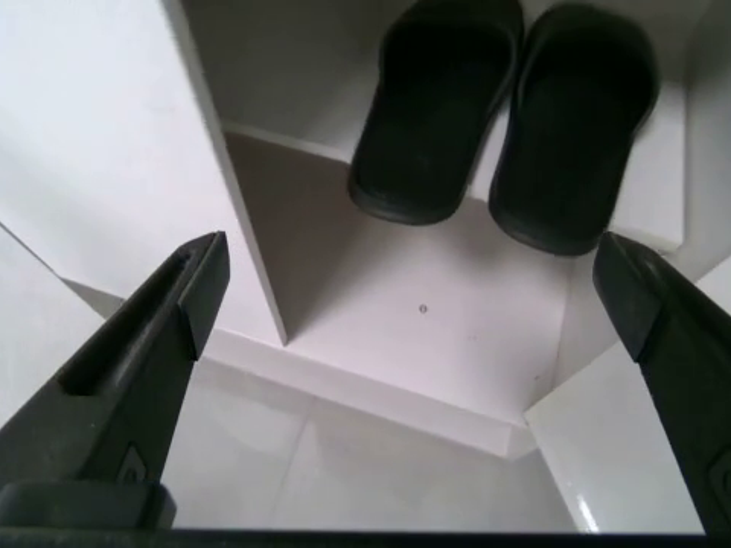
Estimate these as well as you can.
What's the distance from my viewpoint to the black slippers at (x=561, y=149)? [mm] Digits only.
277
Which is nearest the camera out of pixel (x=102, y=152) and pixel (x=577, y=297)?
pixel (x=102, y=152)
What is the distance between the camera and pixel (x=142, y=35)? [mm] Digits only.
182
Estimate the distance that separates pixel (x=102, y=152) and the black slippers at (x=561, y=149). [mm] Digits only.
248
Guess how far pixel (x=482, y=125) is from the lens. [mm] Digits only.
286
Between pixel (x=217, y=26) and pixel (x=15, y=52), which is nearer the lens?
pixel (x=15, y=52)
